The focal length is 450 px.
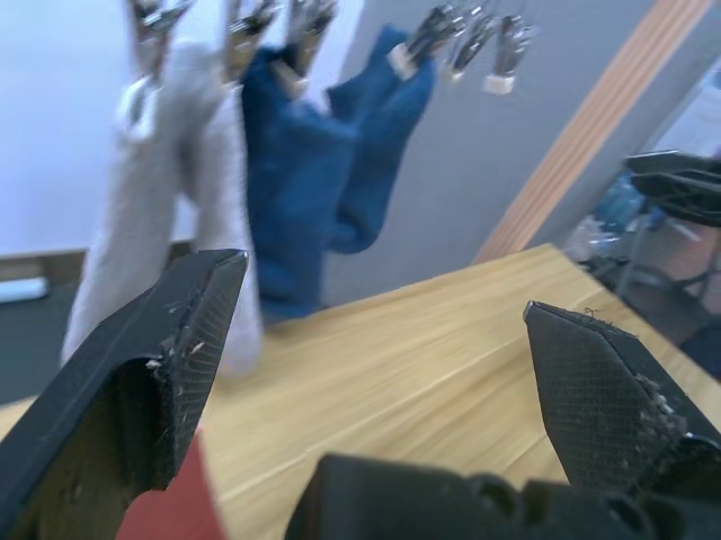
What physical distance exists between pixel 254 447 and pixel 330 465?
280mm

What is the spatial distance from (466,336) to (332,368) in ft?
0.461

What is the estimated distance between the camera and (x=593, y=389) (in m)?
0.079

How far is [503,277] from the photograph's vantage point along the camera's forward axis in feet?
1.723

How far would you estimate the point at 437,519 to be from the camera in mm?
48

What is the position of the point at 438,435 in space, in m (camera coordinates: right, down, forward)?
(0.062, 0.128, 0.339)

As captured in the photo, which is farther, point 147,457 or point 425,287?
point 425,287

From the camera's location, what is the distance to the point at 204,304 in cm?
7.4

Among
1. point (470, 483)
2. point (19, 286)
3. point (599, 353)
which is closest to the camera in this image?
point (470, 483)

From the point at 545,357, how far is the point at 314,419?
26.3 cm

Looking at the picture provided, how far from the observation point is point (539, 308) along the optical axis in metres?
0.103

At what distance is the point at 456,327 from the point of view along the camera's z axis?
0.439m

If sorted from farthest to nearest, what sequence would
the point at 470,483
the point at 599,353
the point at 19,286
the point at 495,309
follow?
the point at 19,286, the point at 495,309, the point at 599,353, the point at 470,483

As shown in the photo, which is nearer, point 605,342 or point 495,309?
point 605,342

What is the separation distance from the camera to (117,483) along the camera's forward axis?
6.3cm

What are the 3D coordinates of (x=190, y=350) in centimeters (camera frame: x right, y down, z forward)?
(-2.6, 1.3, 6.9)

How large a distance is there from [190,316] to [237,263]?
28mm

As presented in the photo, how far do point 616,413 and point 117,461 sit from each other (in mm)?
78

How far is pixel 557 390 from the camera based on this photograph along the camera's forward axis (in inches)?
3.57

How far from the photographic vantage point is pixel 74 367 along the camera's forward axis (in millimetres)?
60

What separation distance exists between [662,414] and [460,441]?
296 mm

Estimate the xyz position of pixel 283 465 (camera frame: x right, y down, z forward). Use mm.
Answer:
(-51, 133, 300)
